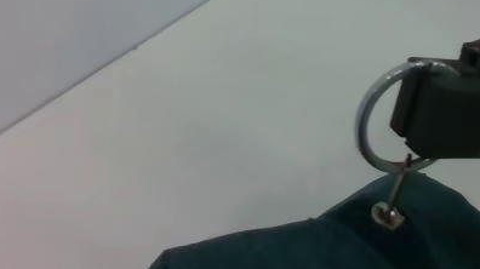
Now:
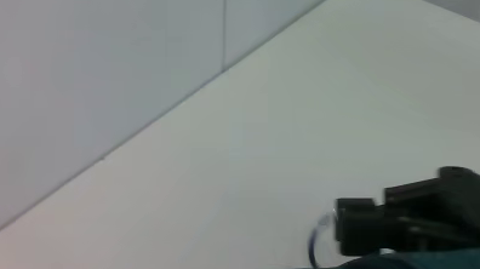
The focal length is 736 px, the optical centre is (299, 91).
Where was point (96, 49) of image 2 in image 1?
out of view
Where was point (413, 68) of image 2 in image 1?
out of view
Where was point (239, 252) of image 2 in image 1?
[271, 152]
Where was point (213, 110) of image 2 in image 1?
[250, 6]
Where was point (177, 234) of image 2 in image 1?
[209, 130]
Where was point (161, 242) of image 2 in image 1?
[193, 138]
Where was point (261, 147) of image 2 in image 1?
[298, 46]
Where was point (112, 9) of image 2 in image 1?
out of view
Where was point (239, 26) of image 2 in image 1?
out of view
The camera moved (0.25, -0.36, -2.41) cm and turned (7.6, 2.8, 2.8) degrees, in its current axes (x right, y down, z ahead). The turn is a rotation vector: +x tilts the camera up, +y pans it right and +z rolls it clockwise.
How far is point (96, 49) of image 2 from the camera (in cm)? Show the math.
Match in image 1: out of view, so can't triangulate
Estimated depth ≈ 46.6 cm
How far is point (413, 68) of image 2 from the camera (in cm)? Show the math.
Match in image 1: out of view, so can't triangulate
Estimated depth ≈ 65.1 cm
